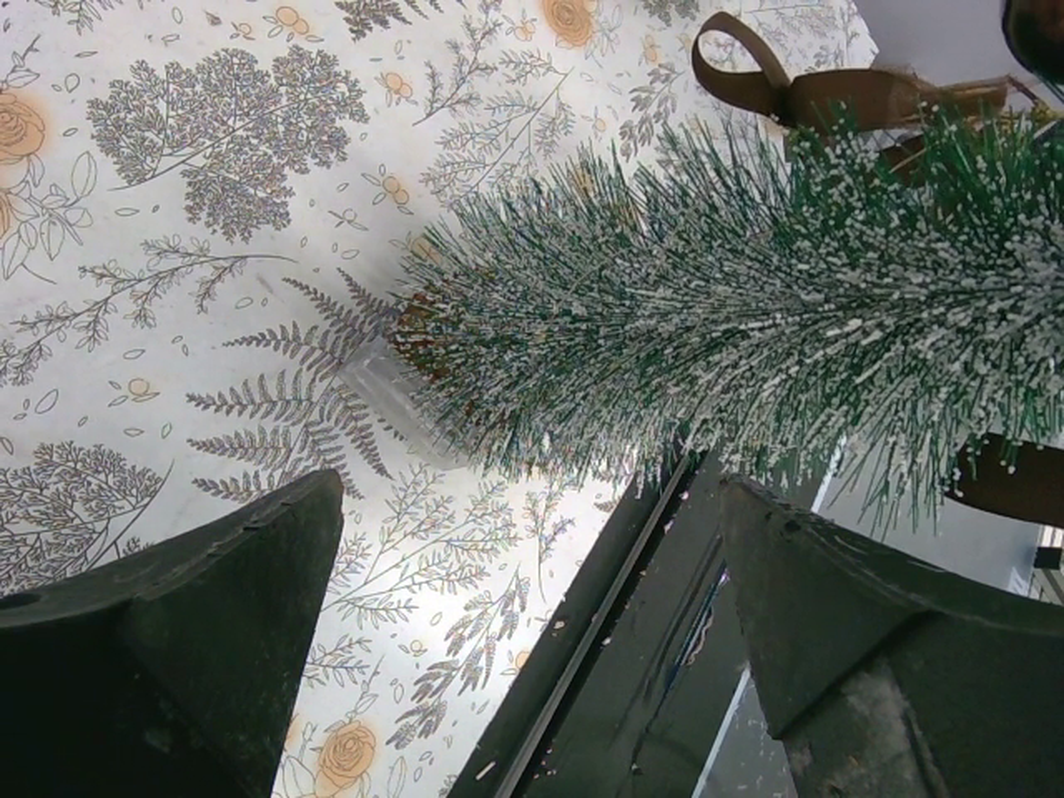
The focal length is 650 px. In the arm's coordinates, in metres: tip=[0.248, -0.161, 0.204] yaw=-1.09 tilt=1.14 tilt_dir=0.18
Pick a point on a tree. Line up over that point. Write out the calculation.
Tree: pixel (758, 308)
Where the gripper would land: (307, 504)
Offset right in the image: about 0.059 m
Offset up in the image: about 0.049 m
Image right, in the arm's axes = (cos(yaw), sin(yaw)) = (cos(-1.09), sin(-1.09)) = (0.462, -0.887)
Image up, in the arm's axes = (-sin(yaw), cos(yaw)) = (0.887, 0.462)
Move = offset right * image right + offset up * image up = 0.059 * (0.462, -0.887) + 0.049 * (0.887, 0.462) = (0.071, -0.030) m
Goal = tip + move = (0.248, -0.161) + (0.071, -0.030) = (0.319, -0.191) m
Distance to move = sqrt(0.071^2 + (-0.030)^2) = 0.077 m
Lined up before the move (within 0.02 m)? 0.077 >= 0.02, so no
